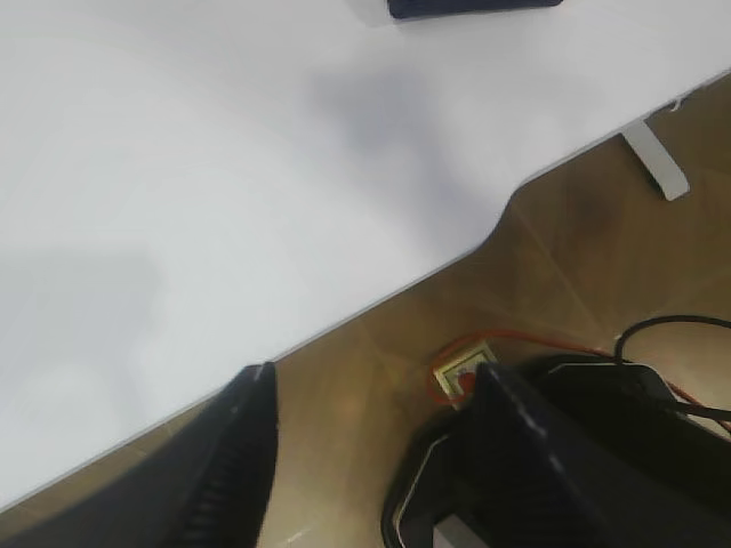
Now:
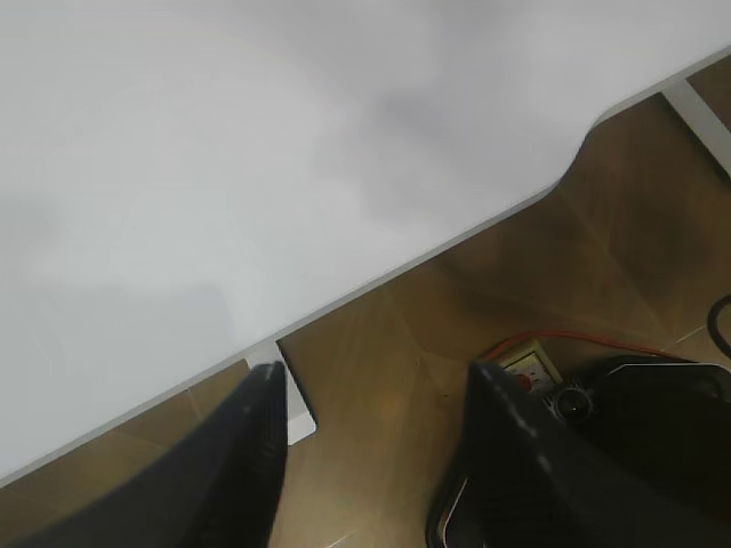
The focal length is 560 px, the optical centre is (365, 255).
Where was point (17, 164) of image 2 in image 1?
[5, 224]
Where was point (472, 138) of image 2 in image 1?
[415, 201]
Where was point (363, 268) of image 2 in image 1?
[322, 318]
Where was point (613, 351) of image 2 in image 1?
[554, 349]
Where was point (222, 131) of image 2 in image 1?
[195, 193]
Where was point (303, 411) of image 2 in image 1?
hidden
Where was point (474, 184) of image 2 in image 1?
[417, 243]
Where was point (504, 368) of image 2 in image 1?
[454, 367]
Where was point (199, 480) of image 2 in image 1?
on the gripper
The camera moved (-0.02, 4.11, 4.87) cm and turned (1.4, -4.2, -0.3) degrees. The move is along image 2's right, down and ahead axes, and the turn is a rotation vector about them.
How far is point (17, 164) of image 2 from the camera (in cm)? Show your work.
In image 1: (5, 224)
Lens distortion: small
With the camera's turn undone = (5, 224) rotated by (-1.4, 4.2, 0.3) degrees = (61, 237)
Disparity in y = 237 − 164 = 73 px
Pixels from centre = 237 − 255 = -18 px
Depth = (focal length × move down − pixels from centre × move ahead) ÷ disparity = (560 × 4.11 − (-18) × 4.87) ÷ 73 = (2301.6 − (-87.66)) ÷ 73 = 2389.26 ÷ 73 = 32.7 cm
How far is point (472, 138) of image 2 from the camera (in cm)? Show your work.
In image 1: (415, 201)
Lens distortion: small
With the camera's turn undone = (415, 201) rotated by (-1.4, 4.2, 0.3) degrees = (457, 215)
Disparity in y = 215 − 138 = 77 px
Pixels from centre = 215 − 255 = -40 px
Depth = (focal length × move down − pixels from centre × move ahead) ÷ disparity = (560 × 4.11 − (-40) × 4.87) ÷ 77 = (2301.6 − (-194.8)) ÷ 77 = 2496.4 ÷ 77 = 32.4 cm
